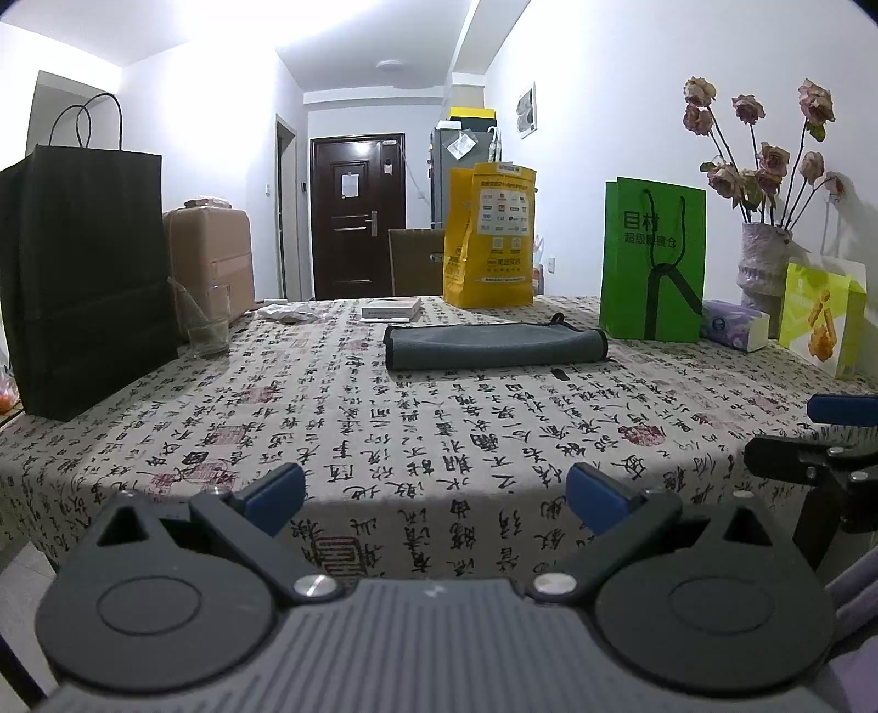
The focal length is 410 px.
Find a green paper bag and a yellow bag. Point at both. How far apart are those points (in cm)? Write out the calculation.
Green paper bag: at (657, 224), depth: about 58.1 cm
Yellow bag: at (489, 226), depth: about 79.9 cm
Difference across the image: about 26.3 cm
Depth difference = 79.9 - 58.1 = 21.8 cm
Distance = sqrt(difference across the image^2 + depth difference^2) = sqrt(26.3^2 + 21.8^2) = 34.2 cm
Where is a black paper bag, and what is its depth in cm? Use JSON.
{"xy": [86, 303], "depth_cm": 35.9}
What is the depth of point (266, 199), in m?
3.176
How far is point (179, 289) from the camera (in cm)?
53.5
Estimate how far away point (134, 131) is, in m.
1.813
